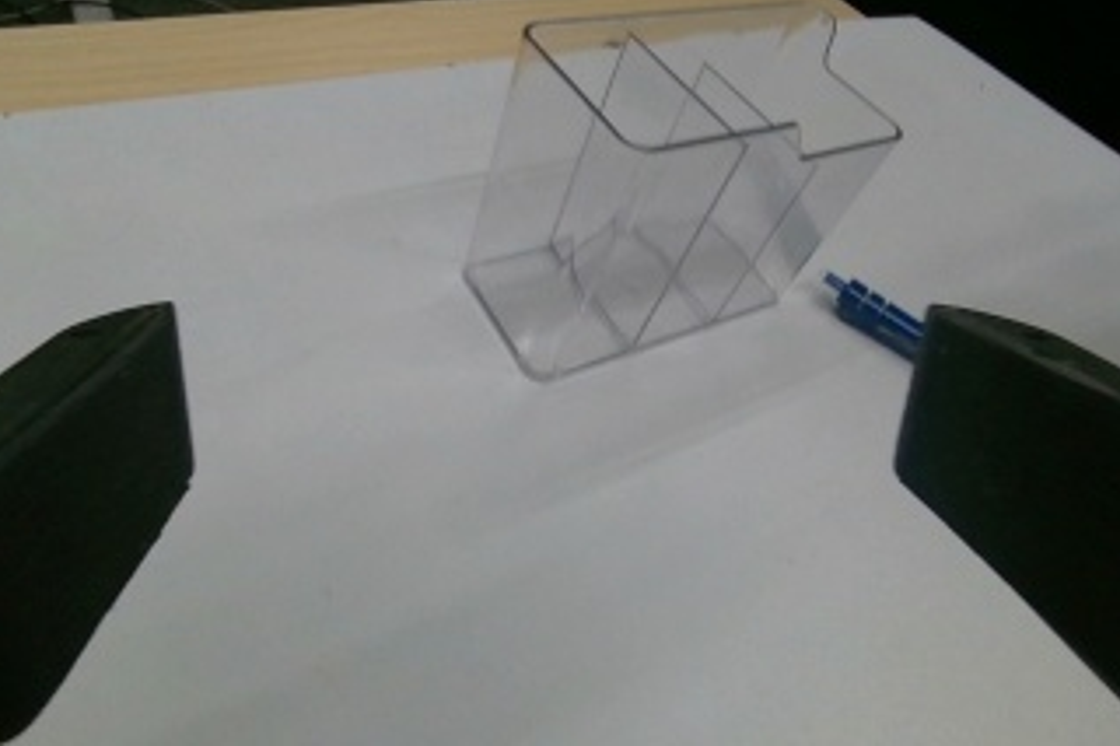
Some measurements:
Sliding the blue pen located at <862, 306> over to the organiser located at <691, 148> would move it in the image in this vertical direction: up.
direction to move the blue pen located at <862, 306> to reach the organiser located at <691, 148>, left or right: left
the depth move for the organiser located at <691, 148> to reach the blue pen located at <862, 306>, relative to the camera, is farther
